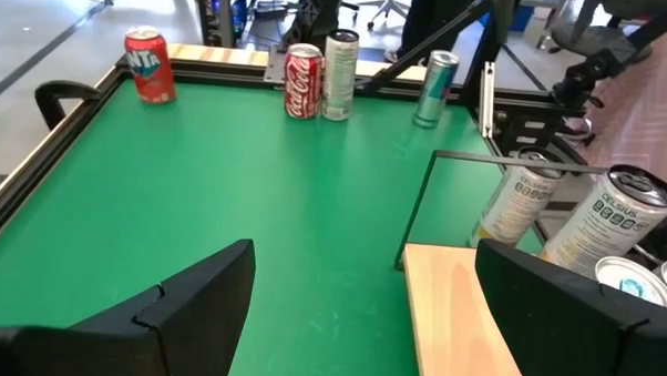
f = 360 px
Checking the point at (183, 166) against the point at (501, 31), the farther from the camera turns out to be the point at (501, 31).
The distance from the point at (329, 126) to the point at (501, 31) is 0.372 metres.
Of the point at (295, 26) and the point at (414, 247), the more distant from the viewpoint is the point at (295, 26).
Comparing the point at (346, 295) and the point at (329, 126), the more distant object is the point at (329, 126).
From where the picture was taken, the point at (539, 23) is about 3.667 metres away.
